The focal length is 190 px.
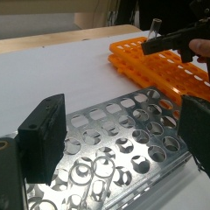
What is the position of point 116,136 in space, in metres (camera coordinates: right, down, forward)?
(0.012, 0.032, 0.195)

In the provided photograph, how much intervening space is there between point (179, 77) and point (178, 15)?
981mm

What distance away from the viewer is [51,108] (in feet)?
0.280

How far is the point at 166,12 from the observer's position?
4.063 ft

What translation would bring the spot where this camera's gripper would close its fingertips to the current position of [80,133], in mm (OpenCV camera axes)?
(-34, 26, 78)

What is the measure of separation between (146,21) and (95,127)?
1444mm

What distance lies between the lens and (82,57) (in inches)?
17.51

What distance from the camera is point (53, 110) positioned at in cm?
8.5

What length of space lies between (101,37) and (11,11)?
3.662 feet

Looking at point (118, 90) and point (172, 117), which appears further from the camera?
point (118, 90)

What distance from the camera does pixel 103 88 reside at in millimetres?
373

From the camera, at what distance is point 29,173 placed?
0.244 ft

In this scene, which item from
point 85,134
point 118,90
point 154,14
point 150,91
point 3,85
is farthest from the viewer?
point 154,14

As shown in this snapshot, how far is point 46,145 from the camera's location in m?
0.074

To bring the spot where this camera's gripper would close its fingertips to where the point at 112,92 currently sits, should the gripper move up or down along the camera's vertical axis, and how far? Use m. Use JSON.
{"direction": "up", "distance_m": 0.026}

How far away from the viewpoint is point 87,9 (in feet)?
5.450

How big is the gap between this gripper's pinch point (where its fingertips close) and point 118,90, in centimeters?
26.5

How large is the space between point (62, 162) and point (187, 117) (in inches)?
4.39

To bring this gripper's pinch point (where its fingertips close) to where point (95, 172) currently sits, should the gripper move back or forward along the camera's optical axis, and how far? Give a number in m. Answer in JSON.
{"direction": "forward", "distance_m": 0.051}

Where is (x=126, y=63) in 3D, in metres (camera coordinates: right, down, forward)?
(0.046, -0.089, 0.409)

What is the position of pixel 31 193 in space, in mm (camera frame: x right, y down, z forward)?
(-55, 66, 141)

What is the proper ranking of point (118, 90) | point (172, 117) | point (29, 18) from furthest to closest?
point (29, 18)
point (118, 90)
point (172, 117)

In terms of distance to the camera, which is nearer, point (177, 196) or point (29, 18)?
point (177, 196)

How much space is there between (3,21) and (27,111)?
217.9 cm

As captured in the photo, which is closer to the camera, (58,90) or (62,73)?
(58,90)

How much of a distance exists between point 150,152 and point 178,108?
0.296 feet

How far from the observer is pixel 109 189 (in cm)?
15.5
